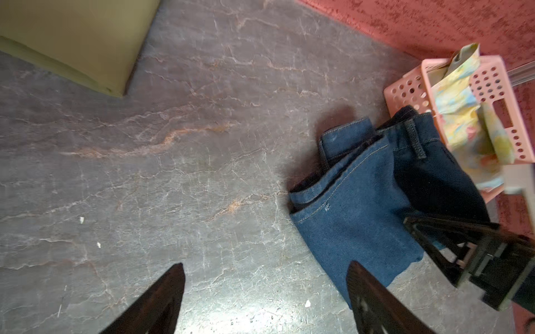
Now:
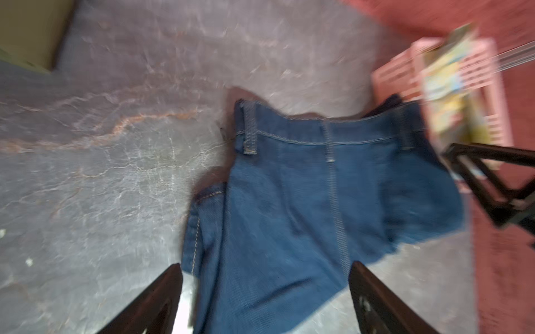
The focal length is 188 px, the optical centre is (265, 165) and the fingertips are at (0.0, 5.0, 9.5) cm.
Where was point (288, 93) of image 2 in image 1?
[306, 109]
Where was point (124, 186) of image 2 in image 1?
[170, 186]
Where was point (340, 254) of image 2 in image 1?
[363, 259]
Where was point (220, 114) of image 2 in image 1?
[248, 128]
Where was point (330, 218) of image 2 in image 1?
[347, 223]
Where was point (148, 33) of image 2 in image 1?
[192, 64]
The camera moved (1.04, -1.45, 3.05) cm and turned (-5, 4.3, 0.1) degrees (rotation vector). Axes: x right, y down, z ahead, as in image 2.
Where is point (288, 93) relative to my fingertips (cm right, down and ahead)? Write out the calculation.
Same point in image 1: (306, 109)
Lens distortion: small
Corrected for the turn = (306, 109) rotated by (5, -4.3, -0.1) degrees = (292, 91)
Parallax in x = 292 - 288 = 4 px, too small to triangulate
Depth ≈ 28.4 cm
Right of the camera ≈ 3.5 cm
Down from the camera ≈ -10.3 cm
From the fingertips = (right, down, depth) - fingertips = (3.5, -10.3, 28.4) - (0.0, 5.0, 9.5) = (3.5, -15.3, 18.9) cm
Between the fingers? no
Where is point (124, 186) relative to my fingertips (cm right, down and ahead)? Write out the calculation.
Same point in image 1: (170, 186)
Lens distortion: small
Corrected for the turn = (170, 186) rotated by (5, -4.3, -0.1) degrees = (152, 170)
Parallax in x = 152 - 124 = 28 px
Pixels from centre = 152 - 265 = -113 px
Depth = (focal length × move right - pixels from centre × move ahead) / parallax = (188 × 1.04 - (-113) × 3.05) / 28 = (195.52 - (-344.65)) / 28 = 540.17 / 28 = 19.3 cm
Right of the camera ≈ -14.5 cm
Down from the camera ≈ 2.0 cm
From the fingertips = (right, down, depth) - fingertips = (-14.5, 2.0, 19.3) - (0.0, 5.0, 9.5) = (-14.5, -3.0, 9.8) cm
Between the fingers? no
